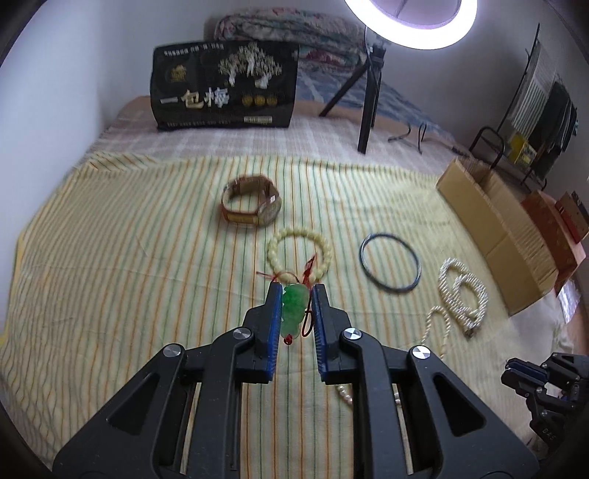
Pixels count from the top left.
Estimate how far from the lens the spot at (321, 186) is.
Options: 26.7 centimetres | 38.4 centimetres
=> 26.7 centimetres
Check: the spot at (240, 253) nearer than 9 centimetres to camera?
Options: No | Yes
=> No
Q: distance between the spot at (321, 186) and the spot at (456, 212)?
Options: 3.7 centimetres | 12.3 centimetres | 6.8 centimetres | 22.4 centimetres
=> 22.4 centimetres
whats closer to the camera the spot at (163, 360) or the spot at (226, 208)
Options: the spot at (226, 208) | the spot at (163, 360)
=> the spot at (163, 360)
